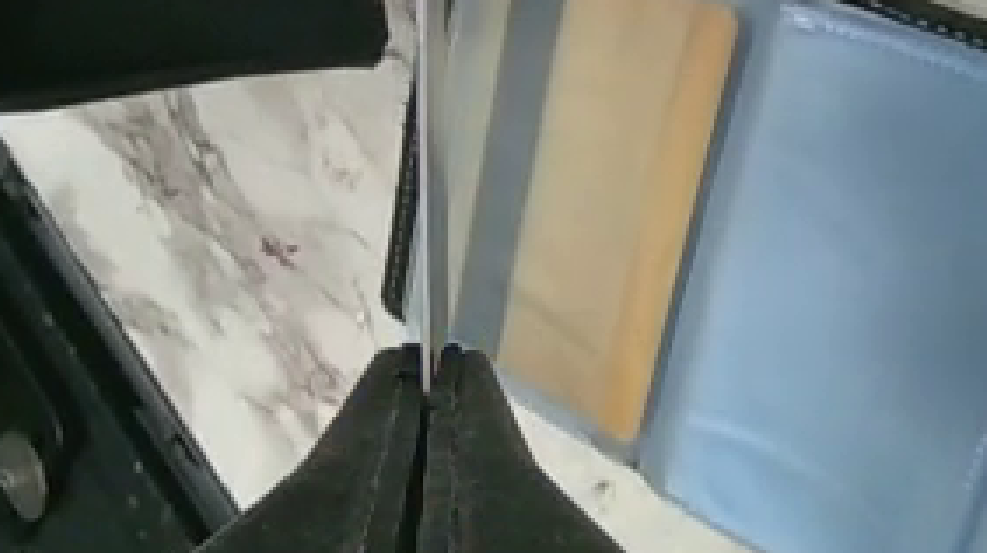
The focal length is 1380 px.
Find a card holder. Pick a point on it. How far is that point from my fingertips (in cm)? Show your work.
Where the fingertips would meet: at (443, 375), depth ≈ 14.9 cm
Card holder: at (810, 229), depth ≈ 22.4 cm
Ahead = object depth - fingertip depth = 22.4 - 14.9 = 7.5 cm
Right of the fingertips ≈ 5.7 cm
Down from the fingertips ≈ -1.4 cm
Total distance = √(ahead² + right² + down²) = √(7.5² + 5.7² + (-1.4)²) = 9.5 cm
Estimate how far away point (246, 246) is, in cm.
35.2
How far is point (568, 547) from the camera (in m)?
0.088
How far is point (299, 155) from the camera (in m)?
0.330
